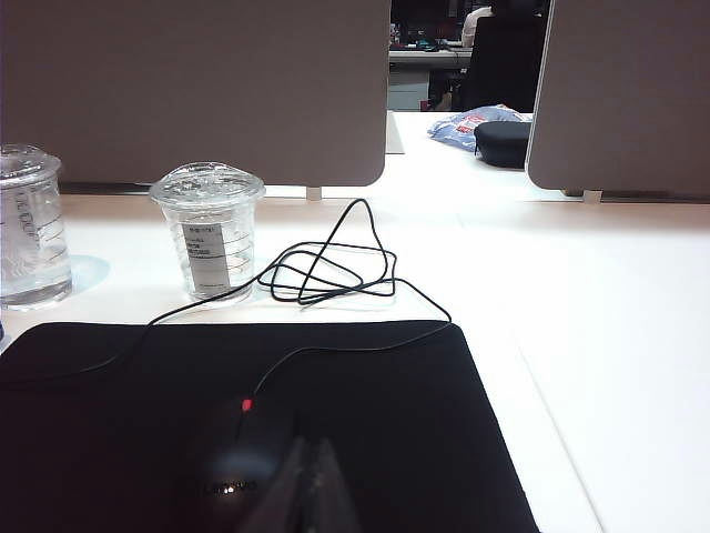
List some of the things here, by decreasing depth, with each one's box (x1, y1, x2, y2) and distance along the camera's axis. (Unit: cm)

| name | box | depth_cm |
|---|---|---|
| black office chair | [455, 13, 546, 112] | 287.9 |
| plastic bag | [427, 104, 531, 152] | 108.4 |
| black case | [474, 121, 530, 169] | 89.1 |
| gray desk divider | [1, 0, 389, 187] | 66.2 |
| clear plastic cup | [0, 144, 72, 310] | 44.6 |
| clear plastic cup | [150, 162, 265, 300] | 41.4 |
| black mouse pad | [0, 321, 538, 533] | 32.0 |
| black computer mouse | [168, 399, 294, 533] | 26.8 |

